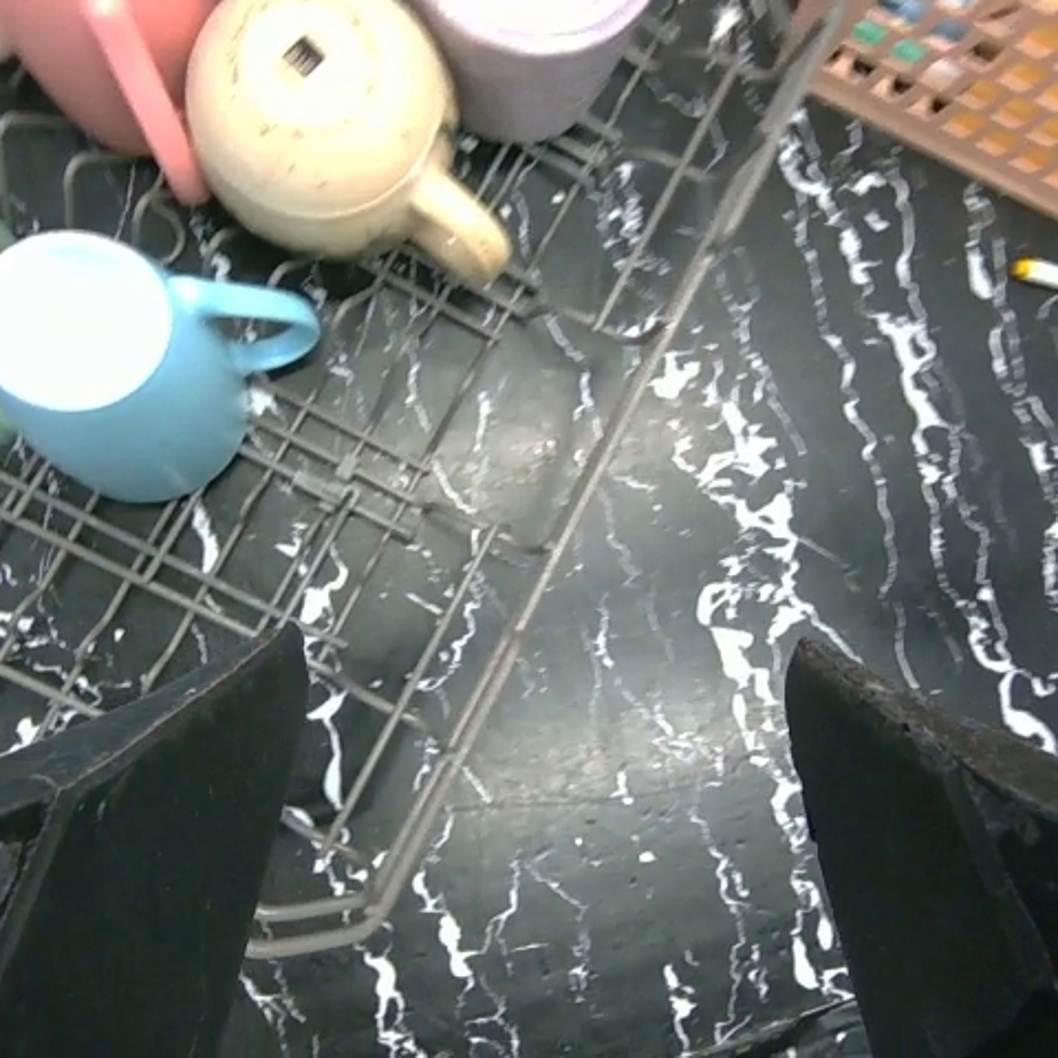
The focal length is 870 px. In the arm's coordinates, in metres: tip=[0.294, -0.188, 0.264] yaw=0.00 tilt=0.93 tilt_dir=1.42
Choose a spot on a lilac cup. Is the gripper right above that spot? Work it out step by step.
Lilac cup: pixel (532, 65)
Where the gripper would land: (439, 602)
Gap right in the image ≈ 0.026 m
Gap up in the image ≈ 0.206 m
Image right, in the arm's axes = (cos(yaw), sin(yaw)) = (cos(0.00), sin(0.00)) = (1.000, 0.000)
Image up, in the arm's axes = (-sin(yaw), cos(yaw)) = (0.000, 1.000)
Move = gap right × image right + gap up × image up = 0.026 × (1.000, 0.000) + 0.206 × (0.000, 1.000) = (0.026, 0.206) m
New position = tip + move = (0.294, -0.188) + (0.026, 0.206) = (0.320, 0.018) m
Length of the move = √(0.026² + 0.206²) = 0.208 m
Lined up (within 0.02 m)? 0.208 ≥ 0.02, so no
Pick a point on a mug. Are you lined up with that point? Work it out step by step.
Mug: pixel (106, 358)
Where the gripper would land: (439, 602)
Gap right in the image ≈ -0.111 m
Gap up in the image ≈ 0.078 m
Image right, in the arm's axes = (cos(yaw), sin(yaw)) = (cos(0.00), sin(0.00)) = (1.000, 0.000)
Image up, in the arm's axes = (-sin(yaw), cos(yaw)) = (0.000, 1.000)
Move = gap right × image right + gap up × image up = -0.111 × (1.000, 0.000) + 0.078 × (0.000, 1.000) = (-0.111, 0.078) m
New position = tip + move = (0.294, -0.188) + (-0.111, 0.078) = (0.183, -0.110) m
Length of the move = √((-0.111)² + 0.078²) = 0.136 m
Lined up (within 0.02 m)? 0.136 ≥ 0.02, so no
